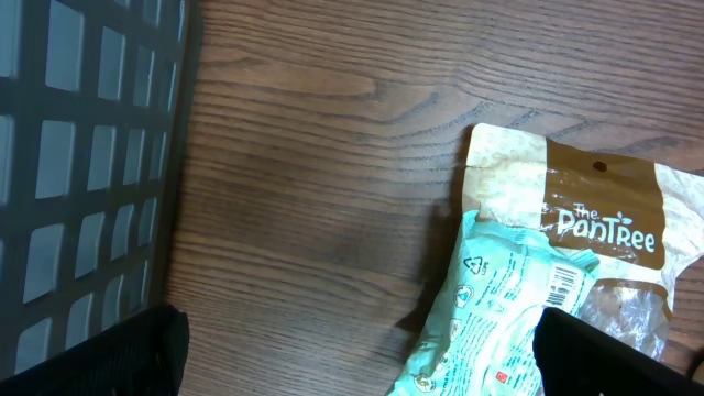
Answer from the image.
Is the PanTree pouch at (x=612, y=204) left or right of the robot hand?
right
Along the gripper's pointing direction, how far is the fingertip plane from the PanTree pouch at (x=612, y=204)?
10 centimeters
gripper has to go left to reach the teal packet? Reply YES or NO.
NO
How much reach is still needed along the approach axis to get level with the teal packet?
7 centimeters
